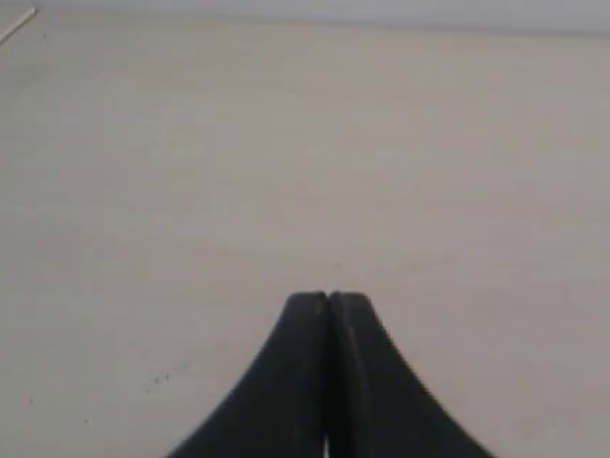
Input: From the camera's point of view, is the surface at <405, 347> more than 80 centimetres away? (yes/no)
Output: No.
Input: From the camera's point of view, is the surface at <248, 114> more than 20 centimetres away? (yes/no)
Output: Yes.
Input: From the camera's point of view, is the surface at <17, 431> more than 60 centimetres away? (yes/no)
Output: No.
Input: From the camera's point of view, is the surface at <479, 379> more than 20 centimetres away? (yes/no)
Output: Yes.
